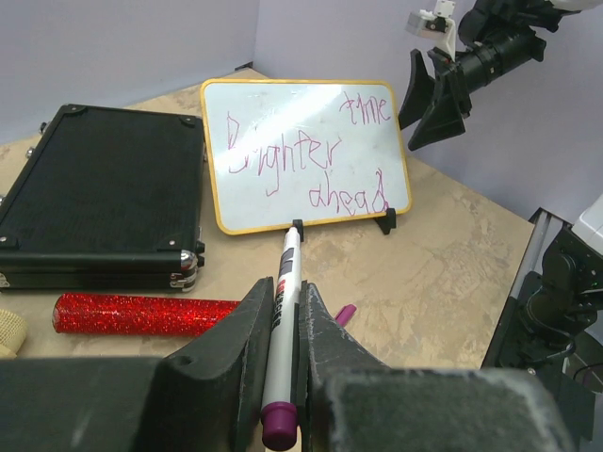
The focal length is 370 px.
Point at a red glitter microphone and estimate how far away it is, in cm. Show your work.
Position in the image: (80, 313)
Endpoints: (144, 334), (146, 297)
Size in the image = sqrt((146 - 144)**2 + (334 - 297)**2) = 37 px
Physical size ~ 3.7 cm
Distance = focal length * physical size / size in the image = 370 * 3.7 / 37 = 37.0 cm
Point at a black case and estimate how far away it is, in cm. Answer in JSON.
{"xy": [101, 207], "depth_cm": 40.9}
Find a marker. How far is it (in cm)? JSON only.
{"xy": [279, 411], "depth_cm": 8.8}
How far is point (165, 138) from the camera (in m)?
0.518
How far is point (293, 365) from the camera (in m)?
0.102
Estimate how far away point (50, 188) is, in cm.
41.3
